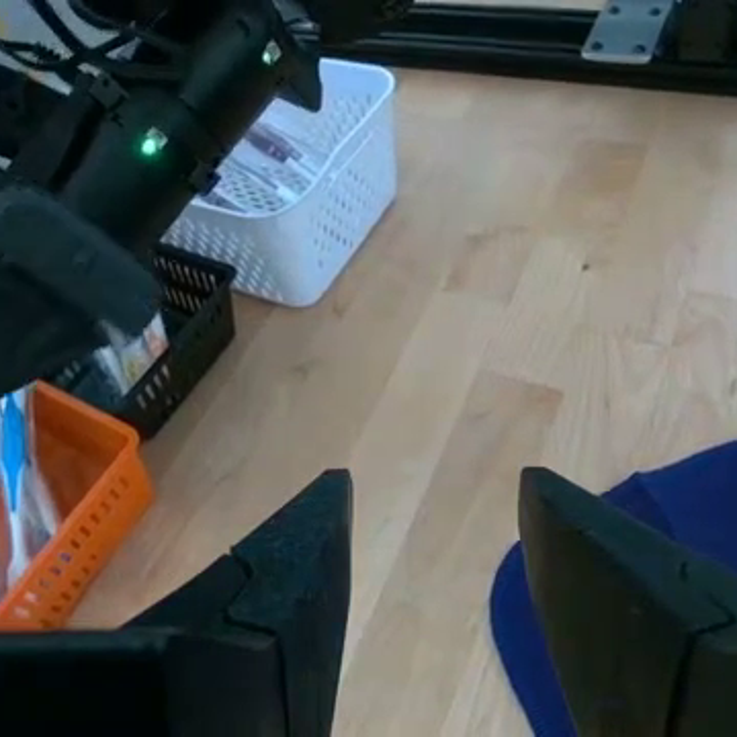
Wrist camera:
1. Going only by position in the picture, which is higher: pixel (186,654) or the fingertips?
the fingertips
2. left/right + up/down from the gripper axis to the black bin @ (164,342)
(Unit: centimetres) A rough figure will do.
13 cm left; 5 cm down
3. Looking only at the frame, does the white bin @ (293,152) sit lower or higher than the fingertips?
higher
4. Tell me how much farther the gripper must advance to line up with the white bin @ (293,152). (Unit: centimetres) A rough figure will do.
39 cm
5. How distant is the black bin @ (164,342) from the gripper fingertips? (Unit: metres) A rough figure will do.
0.29 m
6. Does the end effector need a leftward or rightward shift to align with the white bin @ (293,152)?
left
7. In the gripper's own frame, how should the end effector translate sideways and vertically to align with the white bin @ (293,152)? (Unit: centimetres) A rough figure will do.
6 cm left; 4 cm up
